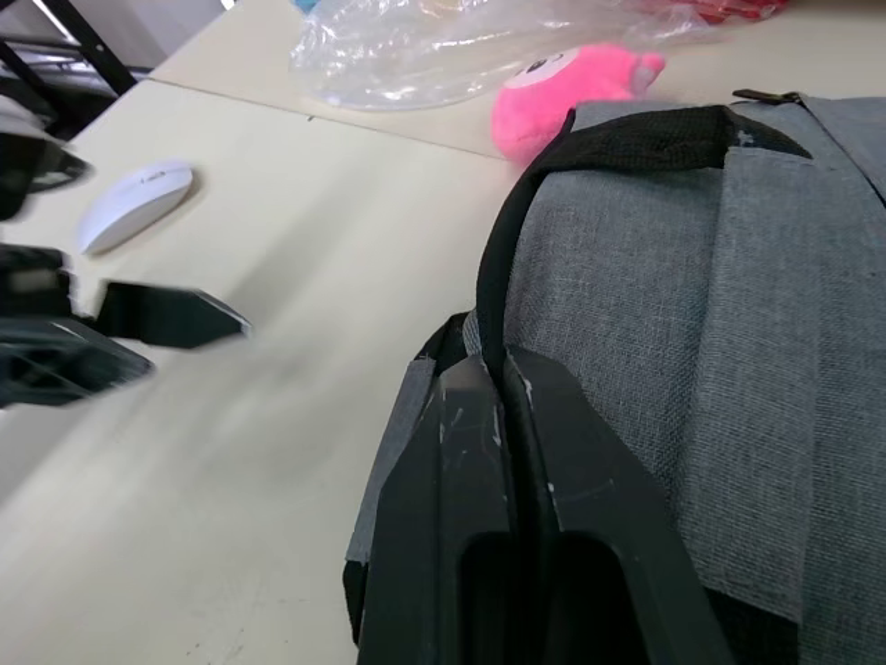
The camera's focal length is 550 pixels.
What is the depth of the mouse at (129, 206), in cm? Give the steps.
Physical size ≈ 10.6 cm
Edges: (79, 240), (191, 166)
Apparent size = √((191 − 79)² + (240 − 166)²) = 134 px
Distance = focal length × physical size / apparent size = 550 × 10.6 / 134 = 43.5 cm
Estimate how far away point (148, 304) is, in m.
0.245
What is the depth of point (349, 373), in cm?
28.0
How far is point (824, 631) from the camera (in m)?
0.079
